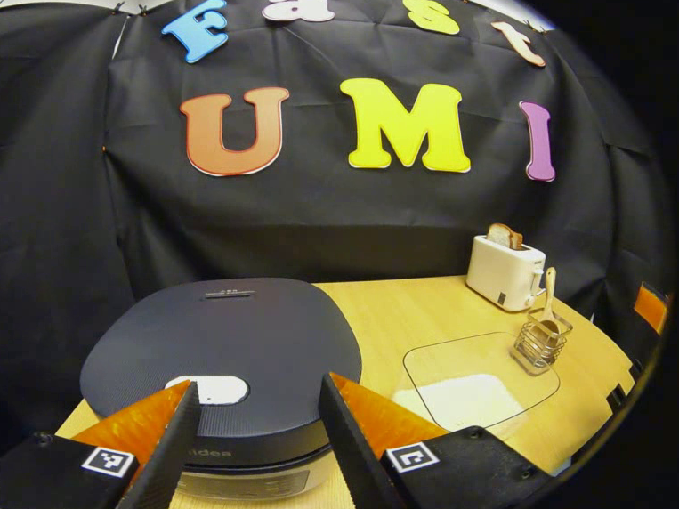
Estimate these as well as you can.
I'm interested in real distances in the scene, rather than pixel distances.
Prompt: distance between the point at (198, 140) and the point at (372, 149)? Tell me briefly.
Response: Straight line: 0.465 m.

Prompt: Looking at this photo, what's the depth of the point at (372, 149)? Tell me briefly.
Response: It's roughly 0.690 m from the lens.

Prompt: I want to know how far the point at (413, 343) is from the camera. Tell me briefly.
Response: 0.488 m or so.

